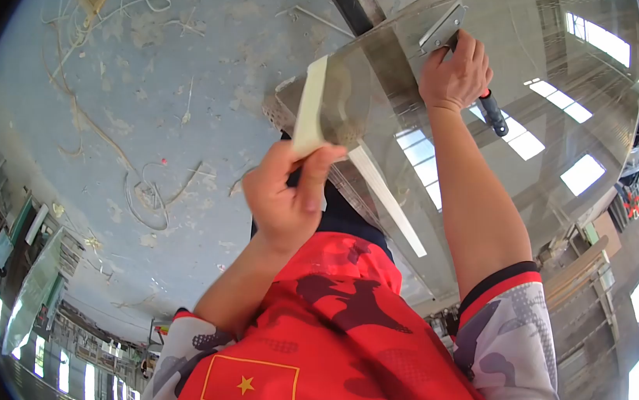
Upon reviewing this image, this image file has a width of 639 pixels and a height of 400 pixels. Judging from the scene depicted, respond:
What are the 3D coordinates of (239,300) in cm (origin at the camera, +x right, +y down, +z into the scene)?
(-10.0, 12.3, 26.5)

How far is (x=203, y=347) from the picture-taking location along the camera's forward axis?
0.234 meters

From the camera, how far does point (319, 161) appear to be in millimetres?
196

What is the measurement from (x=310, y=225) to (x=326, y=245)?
0.243 meters

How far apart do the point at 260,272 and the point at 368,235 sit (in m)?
0.335

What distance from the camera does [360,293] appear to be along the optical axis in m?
0.284

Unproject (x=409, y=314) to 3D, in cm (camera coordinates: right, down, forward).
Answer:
(10.3, 13.4, 24.1)

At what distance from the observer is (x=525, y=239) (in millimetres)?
173

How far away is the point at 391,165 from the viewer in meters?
1.440

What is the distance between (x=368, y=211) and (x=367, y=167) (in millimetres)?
123

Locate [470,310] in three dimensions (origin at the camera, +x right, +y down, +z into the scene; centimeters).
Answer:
(13.0, 9.7, 16.2)

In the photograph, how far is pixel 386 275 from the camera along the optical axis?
481mm

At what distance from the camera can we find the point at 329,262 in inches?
17.48

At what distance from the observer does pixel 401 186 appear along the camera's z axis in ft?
5.204

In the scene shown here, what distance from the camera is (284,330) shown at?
206mm

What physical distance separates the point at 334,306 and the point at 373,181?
0.262 meters

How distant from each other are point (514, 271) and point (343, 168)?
313 millimetres
